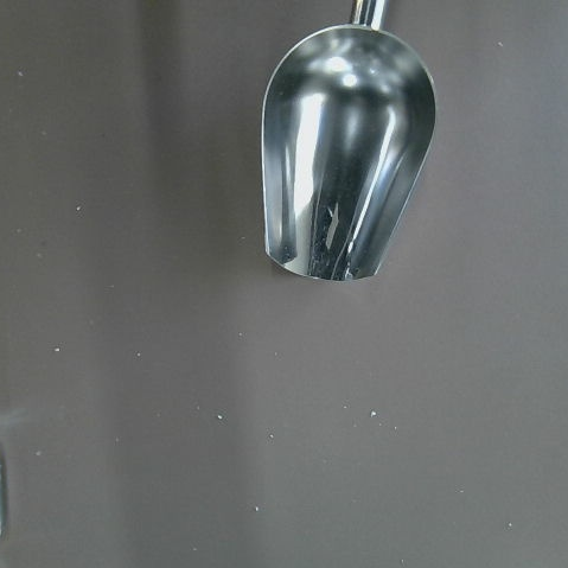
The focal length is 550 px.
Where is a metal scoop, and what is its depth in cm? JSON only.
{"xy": [349, 147], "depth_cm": 32.2}
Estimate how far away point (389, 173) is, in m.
0.32
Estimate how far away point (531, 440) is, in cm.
36.5
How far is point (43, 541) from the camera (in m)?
0.39
